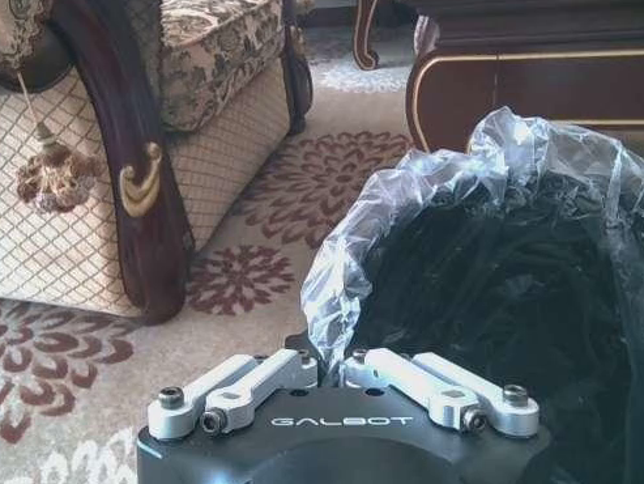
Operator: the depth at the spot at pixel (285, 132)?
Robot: 145.9 cm
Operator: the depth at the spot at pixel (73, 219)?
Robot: 77.6 cm
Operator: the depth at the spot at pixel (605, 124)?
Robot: 69.8 cm
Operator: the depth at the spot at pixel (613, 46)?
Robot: 64.4 cm
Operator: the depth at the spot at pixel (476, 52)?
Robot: 68.8 cm
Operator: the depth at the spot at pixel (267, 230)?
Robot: 115.3 cm
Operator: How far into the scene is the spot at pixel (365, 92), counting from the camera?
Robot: 182.3 cm
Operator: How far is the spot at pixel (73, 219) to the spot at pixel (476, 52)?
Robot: 63.4 cm
